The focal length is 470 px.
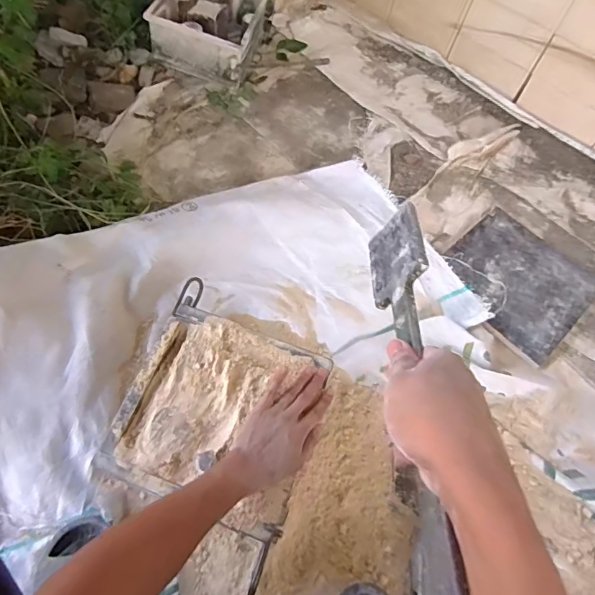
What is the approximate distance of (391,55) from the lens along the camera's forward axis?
3.860 ft

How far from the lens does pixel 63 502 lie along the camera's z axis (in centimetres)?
64.7

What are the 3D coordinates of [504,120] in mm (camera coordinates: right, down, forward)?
(490, -425, 1118)

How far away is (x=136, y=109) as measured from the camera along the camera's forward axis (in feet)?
3.286

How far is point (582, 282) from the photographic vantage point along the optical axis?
89.9cm

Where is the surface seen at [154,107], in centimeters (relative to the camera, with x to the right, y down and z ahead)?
(-32.6, -43.4, 101.6)

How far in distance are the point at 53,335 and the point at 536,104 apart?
1102 mm

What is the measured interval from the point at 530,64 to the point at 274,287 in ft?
2.504

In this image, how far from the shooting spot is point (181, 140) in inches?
39.23

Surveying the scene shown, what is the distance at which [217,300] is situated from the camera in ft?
2.718

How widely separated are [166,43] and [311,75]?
354 mm

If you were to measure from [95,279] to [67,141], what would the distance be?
290 mm

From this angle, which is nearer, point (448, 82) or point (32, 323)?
point (32, 323)

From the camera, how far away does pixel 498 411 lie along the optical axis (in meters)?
0.769

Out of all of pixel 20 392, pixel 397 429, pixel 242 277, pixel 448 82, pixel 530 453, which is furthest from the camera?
pixel 448 82

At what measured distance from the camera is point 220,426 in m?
0.612

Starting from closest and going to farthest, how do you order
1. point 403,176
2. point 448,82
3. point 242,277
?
point 242,277 → point 403,176 → point 448,82

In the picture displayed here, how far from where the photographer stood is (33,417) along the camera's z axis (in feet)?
2.184

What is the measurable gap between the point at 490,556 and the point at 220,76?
3.599 feet

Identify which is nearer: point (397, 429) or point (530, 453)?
point (397, 429)

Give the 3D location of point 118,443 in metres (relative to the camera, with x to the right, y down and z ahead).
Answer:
(-0.227, 0.183, 0.591)

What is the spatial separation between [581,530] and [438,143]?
763mm
